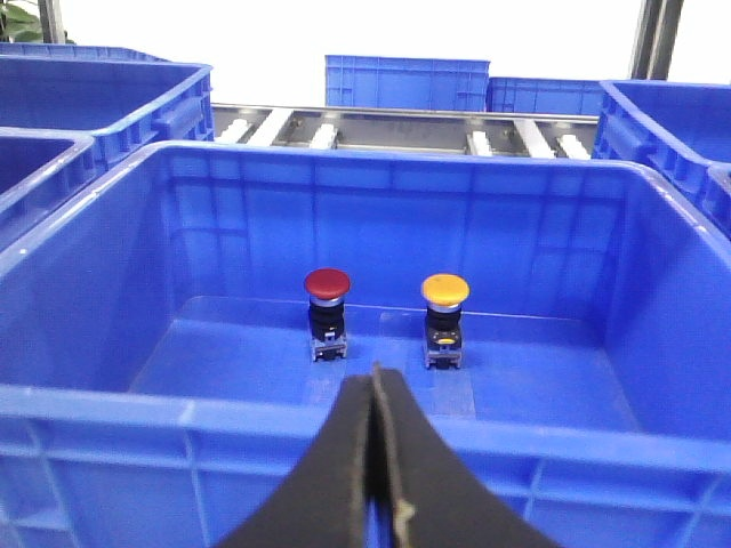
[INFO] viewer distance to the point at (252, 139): 38.2 in.
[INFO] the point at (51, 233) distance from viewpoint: 13.8 in.
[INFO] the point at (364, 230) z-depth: 20.3 in.
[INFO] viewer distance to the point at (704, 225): 14.8 in.
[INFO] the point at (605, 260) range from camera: 19.9 in.
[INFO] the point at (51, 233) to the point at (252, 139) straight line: 25.5 in.
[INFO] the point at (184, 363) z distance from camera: 19.1 in.
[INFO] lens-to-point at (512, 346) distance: 20.2 in.
